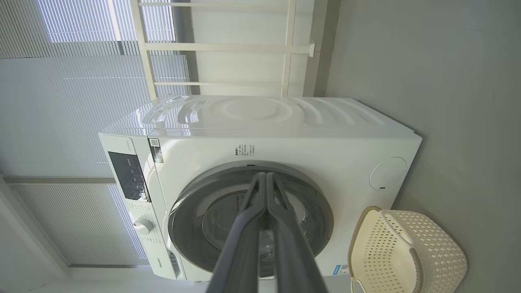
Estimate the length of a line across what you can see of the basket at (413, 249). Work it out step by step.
Real size ≈ 27.4 cm
Edges: (349, 249), (460, 249)
Size in the image = 460 - 349 = 111 px
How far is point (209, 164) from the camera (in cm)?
48.2
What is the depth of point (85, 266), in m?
1.932
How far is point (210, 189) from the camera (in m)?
0.475
